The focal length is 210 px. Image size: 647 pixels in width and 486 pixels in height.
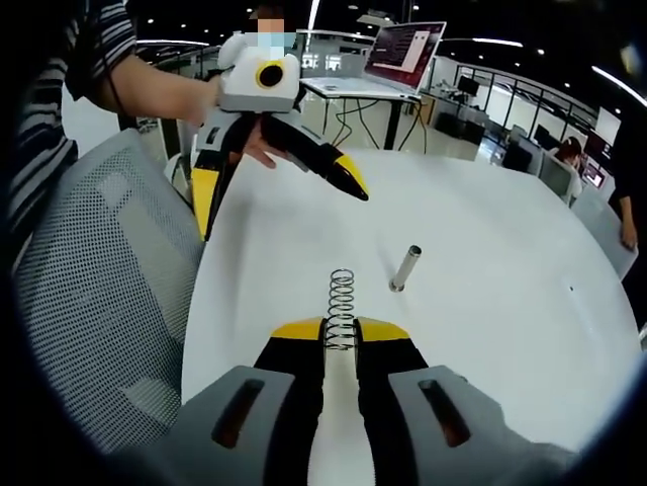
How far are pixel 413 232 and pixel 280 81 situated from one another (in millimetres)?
266

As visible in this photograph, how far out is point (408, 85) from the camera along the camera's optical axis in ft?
1.550

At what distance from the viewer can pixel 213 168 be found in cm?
12.9

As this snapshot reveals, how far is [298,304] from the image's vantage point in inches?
7.89

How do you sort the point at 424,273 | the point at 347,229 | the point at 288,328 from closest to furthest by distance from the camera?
the point at 288,328
the point at 424,273
the point at 347,229

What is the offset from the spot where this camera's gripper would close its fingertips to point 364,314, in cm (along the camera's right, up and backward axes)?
(2.7, -1.8, -7.3)

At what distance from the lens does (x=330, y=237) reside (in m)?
0.280

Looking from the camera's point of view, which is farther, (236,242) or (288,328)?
(236,242)

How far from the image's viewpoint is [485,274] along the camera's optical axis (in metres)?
0.252

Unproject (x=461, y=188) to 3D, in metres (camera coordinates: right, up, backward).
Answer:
(0.328, 0.112, -0.467)

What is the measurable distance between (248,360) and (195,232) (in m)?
0.179

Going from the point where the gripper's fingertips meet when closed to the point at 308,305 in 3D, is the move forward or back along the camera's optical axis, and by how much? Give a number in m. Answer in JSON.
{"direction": "forward", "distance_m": 0.075}

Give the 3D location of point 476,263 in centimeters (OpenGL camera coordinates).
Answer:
(21.8, -4.6, -26.9)

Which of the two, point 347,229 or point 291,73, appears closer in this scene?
point 291,73

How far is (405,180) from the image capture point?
44.6cm

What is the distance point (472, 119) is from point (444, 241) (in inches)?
198.96

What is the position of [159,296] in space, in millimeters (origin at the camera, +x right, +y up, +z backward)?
(-171, -62, -153)

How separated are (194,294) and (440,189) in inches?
19.51

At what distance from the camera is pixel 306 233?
0.281 m

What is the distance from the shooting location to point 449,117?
363.7 cm

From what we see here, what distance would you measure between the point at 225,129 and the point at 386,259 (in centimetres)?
22.7

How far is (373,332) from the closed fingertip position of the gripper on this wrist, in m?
0.038

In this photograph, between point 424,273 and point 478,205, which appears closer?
point 424,273

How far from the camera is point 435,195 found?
0.412 metres

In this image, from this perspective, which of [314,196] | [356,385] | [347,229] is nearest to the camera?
[356,385]

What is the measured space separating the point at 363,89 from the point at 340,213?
0.401 metres

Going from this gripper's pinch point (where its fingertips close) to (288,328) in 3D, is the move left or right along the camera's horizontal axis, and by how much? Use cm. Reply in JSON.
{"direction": "left", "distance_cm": 2.5}
